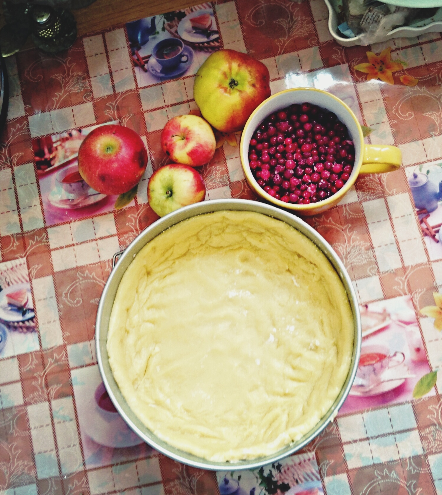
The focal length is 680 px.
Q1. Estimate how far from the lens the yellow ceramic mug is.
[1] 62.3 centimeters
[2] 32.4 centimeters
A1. 1

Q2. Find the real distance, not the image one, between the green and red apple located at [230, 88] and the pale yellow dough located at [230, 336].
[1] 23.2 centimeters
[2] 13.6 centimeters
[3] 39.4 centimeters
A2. 1

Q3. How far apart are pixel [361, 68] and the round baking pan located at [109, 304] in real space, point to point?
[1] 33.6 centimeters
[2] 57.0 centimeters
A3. 1

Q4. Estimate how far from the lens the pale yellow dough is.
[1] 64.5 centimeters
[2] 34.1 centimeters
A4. 1

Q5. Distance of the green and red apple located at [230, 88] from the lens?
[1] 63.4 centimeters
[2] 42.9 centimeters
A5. 1

